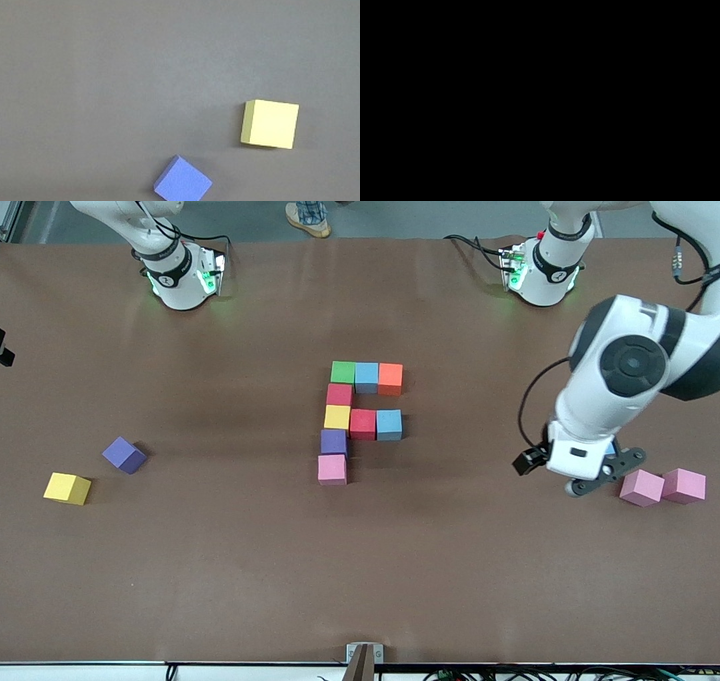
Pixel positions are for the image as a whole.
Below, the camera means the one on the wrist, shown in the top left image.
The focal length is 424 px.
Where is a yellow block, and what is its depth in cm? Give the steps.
Location: (269, 123)
Edge pixels: (242, 121), (294, 127)
Size in pixels = sqrt((294 - 242)**2 + (127 - 121)**2) = 52 px
Actual size ~ 7.3 cm
Depth = focal length * actual size / size in pixels = 424 * 7.3 / 52 = 59.5 cm
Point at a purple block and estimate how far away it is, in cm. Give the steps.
Location: (182, 185)
Edge pixels: (162, 170), (201, 200)
Size in pixels = sqrt((201 - 162)**2 + (200 - 170)**2) = 49 px
Actual size ~ 6.7 cm
Depth = focal length * actual size / size in pixels = 424 * 6.7 / 49 = 58.0 cm
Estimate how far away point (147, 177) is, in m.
0.66
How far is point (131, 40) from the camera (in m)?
0.64
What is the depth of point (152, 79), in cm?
64.0
